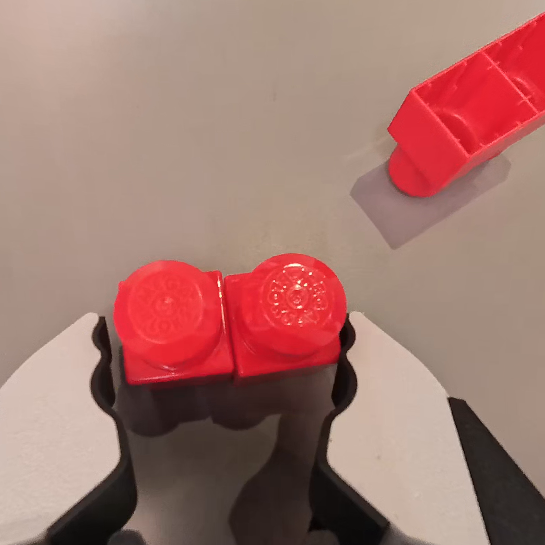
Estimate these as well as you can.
Prompt: closer to camera: the spot at column 460, row 479 or the spot at column 76, row 117?
Response: the spot at column 460, row 479

Prompt: Can you tell if the spot at column 265, row 249 is more than 100 mm away from the camera? (Y/N)
Response: Y

Prompt: I'd like the distance from the camera to the spot at column 250, row 261.
Response: 158 mm

